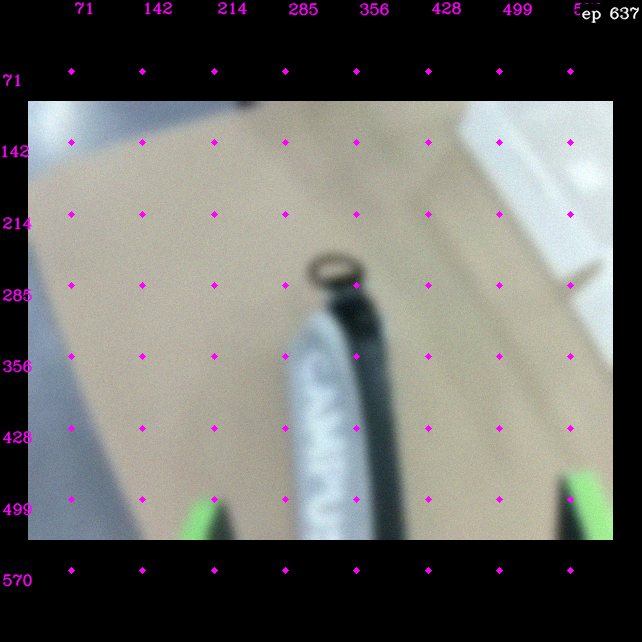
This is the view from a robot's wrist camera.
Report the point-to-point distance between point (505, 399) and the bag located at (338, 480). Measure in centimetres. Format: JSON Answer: {"answer_cm": 18.4}
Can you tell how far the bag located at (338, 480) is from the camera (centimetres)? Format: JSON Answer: {"answer_cm": 39.1}
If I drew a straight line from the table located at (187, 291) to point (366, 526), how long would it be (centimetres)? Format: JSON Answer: {"answer_cm": 23.6}
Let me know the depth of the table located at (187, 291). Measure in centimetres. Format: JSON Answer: {"answer_cm": 47.0}
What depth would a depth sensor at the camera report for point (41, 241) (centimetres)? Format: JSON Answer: {"answer_cm": 45.8}
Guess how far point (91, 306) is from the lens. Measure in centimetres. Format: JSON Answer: {"answer_cm": 44.7}
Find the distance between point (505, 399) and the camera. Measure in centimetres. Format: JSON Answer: {"answer_cm": 49.3}
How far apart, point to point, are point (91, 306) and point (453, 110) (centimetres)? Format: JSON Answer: {"answer_cm": 43.1}
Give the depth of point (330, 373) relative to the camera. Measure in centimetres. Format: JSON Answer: {"answer_cm": 41.3}
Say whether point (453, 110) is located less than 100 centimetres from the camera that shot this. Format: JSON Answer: {"answer": true}
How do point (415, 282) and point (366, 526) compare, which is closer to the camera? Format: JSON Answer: {"answer": "point (366, 526)"}
